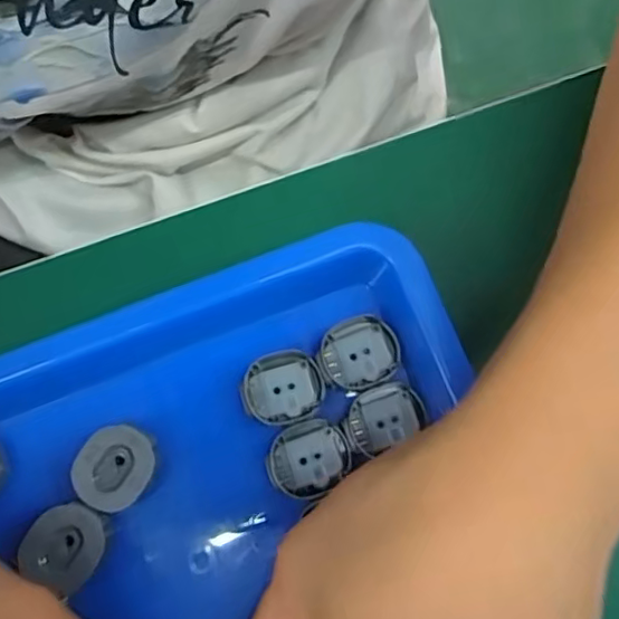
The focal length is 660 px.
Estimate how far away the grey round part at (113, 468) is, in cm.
22.0
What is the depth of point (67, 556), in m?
0.214
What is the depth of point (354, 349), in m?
0.234
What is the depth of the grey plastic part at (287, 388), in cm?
23.5
